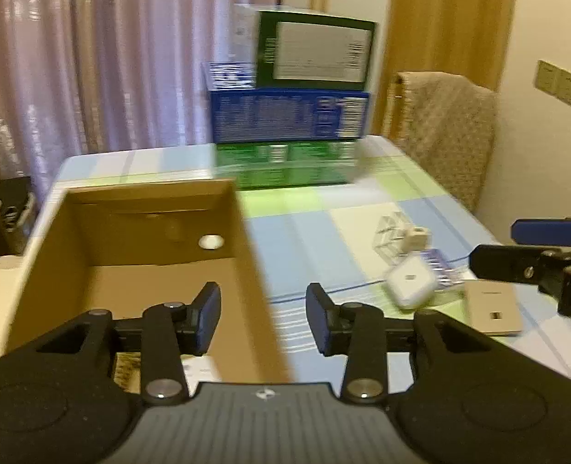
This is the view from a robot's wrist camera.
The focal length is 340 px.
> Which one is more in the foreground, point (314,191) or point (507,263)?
Point (507,263).
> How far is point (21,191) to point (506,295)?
176.1 cm.
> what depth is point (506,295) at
41.7 cm.
